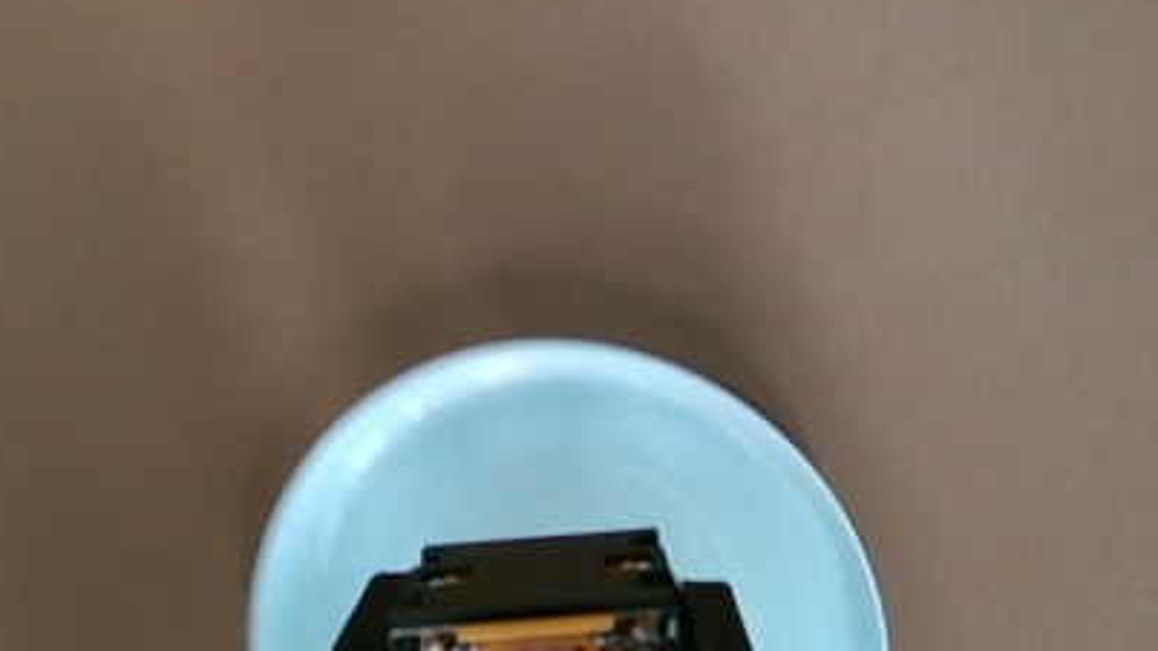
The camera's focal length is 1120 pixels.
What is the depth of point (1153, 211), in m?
0.308
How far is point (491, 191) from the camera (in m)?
0.329
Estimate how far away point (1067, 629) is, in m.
0.319
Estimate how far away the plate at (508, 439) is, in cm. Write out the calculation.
Actual size ≈ 16.4 cm
Edges: (279, 503), (857, 541)
Size in pixels = √((857 - 279)² + (541 - 503)²) = 579 px
Distance from the camera = focal length · actual size / size in pixels = 1120 · 16.4 / 579 = 31.7 cm
